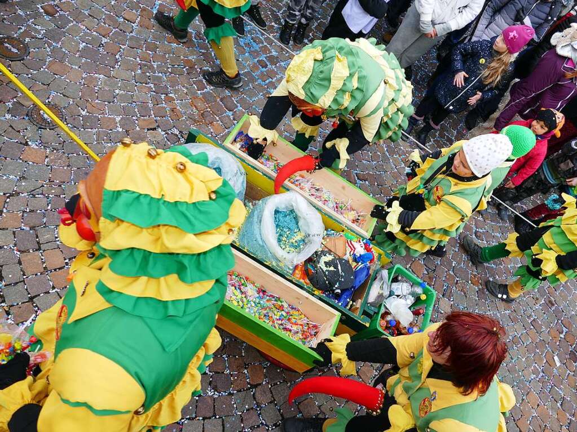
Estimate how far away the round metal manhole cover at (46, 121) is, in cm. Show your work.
Edge pixels: (27, 116), (65, 116)
Actual size: about 40.1 cm
Apparent size = 65 - 27 = 38 px
Focal length: about 360 px
Depth = focal length * actual size / apparent size = 360 * 40.1 / 38 = 379.9 cm
